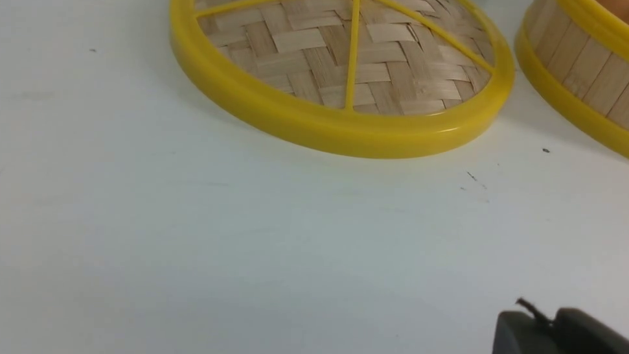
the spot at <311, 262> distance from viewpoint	25.3 cm.
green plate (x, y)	Not in this picture.
